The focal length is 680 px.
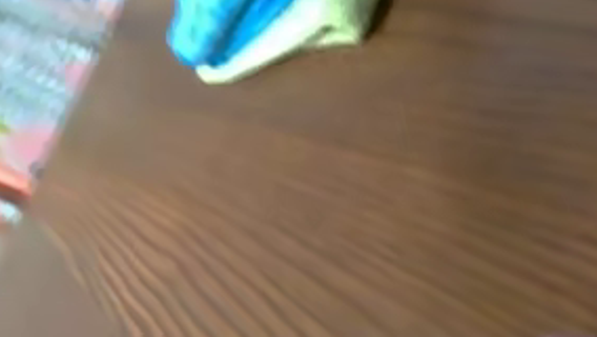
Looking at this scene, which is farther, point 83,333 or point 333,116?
point 83,333

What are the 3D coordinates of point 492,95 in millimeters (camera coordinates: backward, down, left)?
(-245, -25, -68)

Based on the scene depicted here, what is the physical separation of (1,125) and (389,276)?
2.664 feet

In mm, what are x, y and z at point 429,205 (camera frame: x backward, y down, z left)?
(-246, 13, -46)

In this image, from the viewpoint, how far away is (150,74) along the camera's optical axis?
550 millimetres

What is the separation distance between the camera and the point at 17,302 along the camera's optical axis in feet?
1.932

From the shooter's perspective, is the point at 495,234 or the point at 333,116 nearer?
the point at 495,234

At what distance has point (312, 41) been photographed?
34.9cm

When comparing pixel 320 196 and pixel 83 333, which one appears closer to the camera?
pixel 320 196

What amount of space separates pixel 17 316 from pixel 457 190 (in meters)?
0.462

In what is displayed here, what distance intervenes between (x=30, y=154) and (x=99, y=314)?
0.577 meters

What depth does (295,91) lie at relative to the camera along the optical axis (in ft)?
1.162

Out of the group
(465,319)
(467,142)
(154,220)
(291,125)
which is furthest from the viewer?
(154,220)

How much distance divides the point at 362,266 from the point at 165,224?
18.5cm

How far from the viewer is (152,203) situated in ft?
1.444

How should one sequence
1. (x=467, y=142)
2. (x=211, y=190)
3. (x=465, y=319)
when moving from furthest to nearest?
(x=211, y=190) > (x=467, y=142) > (x=465, y=319)

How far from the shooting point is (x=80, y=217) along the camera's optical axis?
1.790 feet

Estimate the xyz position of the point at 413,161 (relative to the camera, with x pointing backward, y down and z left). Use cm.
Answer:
(-26.3, -0.3, -4.3)

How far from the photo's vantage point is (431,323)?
22.3cm

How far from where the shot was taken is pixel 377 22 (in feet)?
1.053

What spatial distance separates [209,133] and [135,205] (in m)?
0.087

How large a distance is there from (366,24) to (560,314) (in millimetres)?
173

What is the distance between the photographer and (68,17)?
0.933 metres
